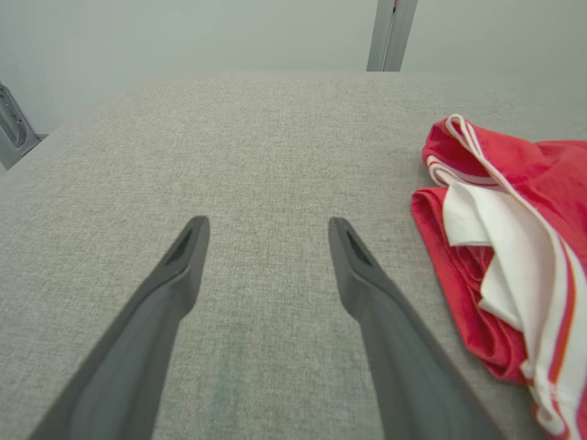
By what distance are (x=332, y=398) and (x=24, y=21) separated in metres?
0.964

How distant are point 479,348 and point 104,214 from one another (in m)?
0.225

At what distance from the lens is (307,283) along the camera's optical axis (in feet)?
0.529

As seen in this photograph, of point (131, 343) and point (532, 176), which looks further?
point (532, 176)

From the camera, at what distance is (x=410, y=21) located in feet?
1.972

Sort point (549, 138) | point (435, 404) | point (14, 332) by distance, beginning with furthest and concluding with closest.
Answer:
point (549, 138) → point (14, 332) → point (435, 404)

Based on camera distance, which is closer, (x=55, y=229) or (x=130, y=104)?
(x=55, y=229)

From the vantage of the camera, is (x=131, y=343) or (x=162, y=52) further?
(x=162, y=52)

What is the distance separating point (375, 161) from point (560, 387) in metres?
0.157

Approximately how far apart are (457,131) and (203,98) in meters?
0.246

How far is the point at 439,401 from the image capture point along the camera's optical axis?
0.059m

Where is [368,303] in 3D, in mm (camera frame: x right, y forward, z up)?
(19, 81, -21)

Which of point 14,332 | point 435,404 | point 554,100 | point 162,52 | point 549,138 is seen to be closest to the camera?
point 435,404

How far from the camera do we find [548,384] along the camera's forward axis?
11.8 centimetres

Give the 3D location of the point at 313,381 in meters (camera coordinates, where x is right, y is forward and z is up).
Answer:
(0.009, 0.134, -0.070)

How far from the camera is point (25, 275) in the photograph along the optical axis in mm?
161

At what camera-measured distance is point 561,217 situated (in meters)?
0.156

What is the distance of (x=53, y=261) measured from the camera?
167 mm

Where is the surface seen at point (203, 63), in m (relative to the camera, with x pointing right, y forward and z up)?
(-0.207, 0.666, 0.368)

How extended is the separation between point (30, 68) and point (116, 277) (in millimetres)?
889

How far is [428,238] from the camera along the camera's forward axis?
0.583 feet

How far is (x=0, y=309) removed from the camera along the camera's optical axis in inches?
5.76

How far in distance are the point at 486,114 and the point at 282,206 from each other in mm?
215
